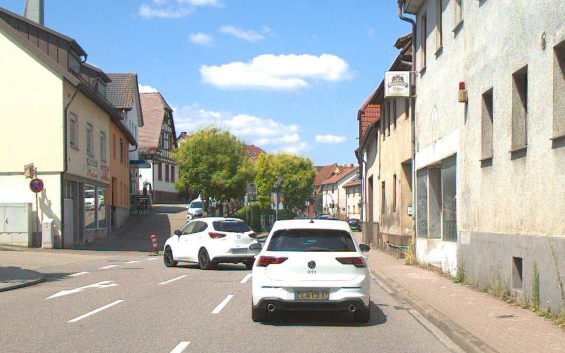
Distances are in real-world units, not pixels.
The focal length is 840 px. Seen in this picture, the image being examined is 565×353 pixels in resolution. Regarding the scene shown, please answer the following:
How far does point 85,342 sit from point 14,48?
29164 mm

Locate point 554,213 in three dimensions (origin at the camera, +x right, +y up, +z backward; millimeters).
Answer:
(3677, -474, -11106)

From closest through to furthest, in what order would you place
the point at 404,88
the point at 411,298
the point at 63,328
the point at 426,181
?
the point at 63,328 → the point at 411,298 → the point at 426,181 → the point at 404,88

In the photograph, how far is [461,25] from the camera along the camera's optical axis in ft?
57.6

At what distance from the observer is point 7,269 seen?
23.8 metres

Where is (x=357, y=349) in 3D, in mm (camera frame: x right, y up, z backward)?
(857, -1884, -9474)

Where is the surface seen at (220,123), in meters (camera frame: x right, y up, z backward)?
(-4.13, 3.35, -56.72)

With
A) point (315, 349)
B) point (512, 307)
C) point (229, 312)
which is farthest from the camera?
point (229, 312)

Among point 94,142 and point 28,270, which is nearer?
point 28,270

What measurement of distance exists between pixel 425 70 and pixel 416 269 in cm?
520

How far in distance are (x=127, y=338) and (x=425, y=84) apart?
46.5 feet

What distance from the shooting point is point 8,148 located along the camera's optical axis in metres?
36.5

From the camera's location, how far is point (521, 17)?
12.8m

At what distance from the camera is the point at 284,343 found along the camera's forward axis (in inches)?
391

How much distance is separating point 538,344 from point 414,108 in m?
15.9

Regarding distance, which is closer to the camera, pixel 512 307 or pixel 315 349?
pixel 315 349

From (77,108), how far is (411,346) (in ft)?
106

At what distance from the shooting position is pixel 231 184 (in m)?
55.5

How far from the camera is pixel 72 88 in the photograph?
38477 mm

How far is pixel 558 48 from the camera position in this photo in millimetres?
11218

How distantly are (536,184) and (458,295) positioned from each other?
9.82ft

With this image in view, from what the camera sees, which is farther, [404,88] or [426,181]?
[404,88]

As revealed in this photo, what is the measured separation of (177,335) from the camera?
34.5 ft
